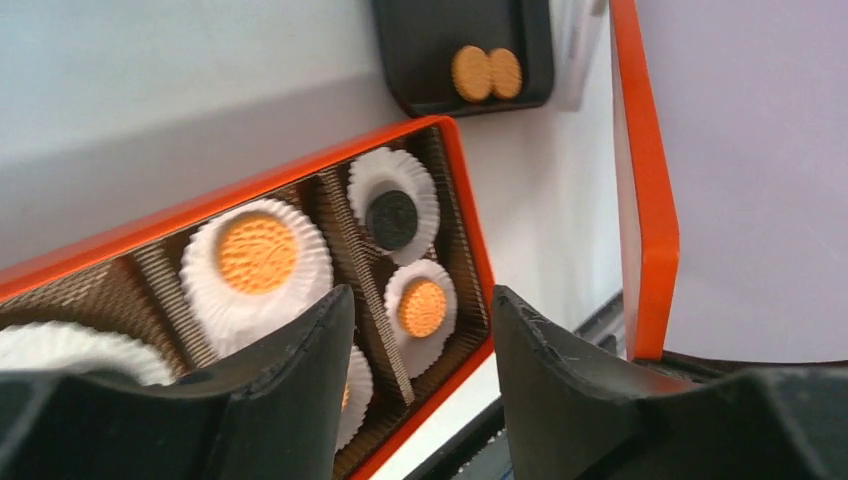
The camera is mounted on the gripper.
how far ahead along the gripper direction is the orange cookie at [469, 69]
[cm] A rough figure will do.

29 centimeters.

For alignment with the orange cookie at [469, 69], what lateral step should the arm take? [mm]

Right 42 millimeters.

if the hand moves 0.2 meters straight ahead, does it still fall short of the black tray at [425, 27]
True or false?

True.

